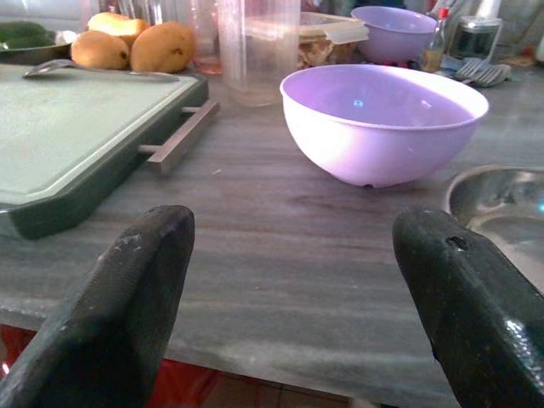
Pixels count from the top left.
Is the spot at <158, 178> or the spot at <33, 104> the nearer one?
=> The spot at <158, 178>.
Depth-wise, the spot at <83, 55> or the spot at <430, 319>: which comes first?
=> The spot at <430, 319>.
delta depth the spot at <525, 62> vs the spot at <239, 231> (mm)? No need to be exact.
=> 351mm.
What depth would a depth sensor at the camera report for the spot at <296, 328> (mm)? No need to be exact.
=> 155mm.
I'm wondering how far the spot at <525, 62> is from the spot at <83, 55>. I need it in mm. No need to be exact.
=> 673mm.
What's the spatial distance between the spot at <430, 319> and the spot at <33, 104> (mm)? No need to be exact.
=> 387mm.
